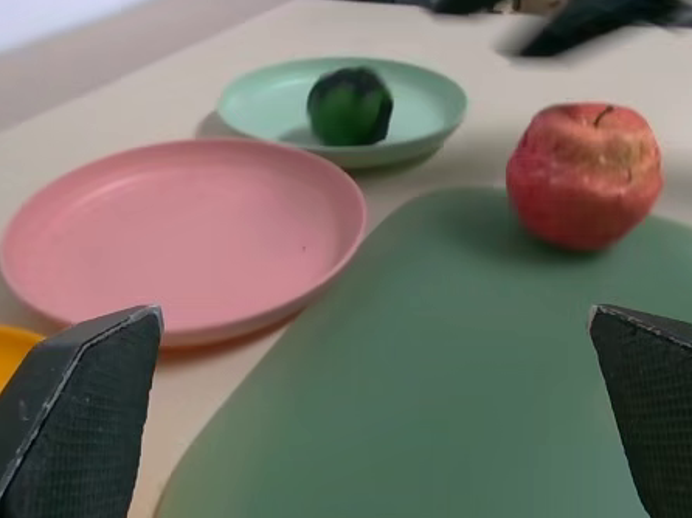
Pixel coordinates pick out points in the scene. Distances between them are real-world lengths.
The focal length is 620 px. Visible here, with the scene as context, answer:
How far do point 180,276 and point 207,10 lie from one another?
59.5cm

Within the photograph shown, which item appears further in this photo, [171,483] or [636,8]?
[636,8]

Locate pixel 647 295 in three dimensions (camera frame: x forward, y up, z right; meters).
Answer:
(0.305, -0.018, 0.148)

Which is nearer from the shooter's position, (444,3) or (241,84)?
(444,3)

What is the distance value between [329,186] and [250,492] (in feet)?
0.639

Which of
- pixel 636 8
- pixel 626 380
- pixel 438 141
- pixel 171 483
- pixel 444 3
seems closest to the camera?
pixel 626 380

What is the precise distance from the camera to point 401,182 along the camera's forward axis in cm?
40.8

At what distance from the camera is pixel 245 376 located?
26.5 centimetres

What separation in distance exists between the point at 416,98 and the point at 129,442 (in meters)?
0.451

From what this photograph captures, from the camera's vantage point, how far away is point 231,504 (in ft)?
0.698

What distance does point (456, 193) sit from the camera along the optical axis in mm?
391

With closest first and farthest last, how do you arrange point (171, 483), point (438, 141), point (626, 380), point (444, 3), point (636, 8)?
point (626, 380), point (171, 483), point (636, 8), point (444, 3), point (438, 141)

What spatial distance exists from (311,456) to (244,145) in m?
0.227

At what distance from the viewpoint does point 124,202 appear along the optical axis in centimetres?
37.4

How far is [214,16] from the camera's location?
78.0cm

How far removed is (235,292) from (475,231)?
14.2 cm

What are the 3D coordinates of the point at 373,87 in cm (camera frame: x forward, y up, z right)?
(41.4, 11.5, 1.8)

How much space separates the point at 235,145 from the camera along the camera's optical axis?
1.296 ft

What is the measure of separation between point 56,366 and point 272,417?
0.183m

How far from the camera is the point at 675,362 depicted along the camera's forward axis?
0.259 ft

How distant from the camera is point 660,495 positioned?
8.2 centimetres

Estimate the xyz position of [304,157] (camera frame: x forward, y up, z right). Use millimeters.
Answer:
(377, 62, -26)

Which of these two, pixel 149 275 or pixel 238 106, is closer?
pixel 149 275
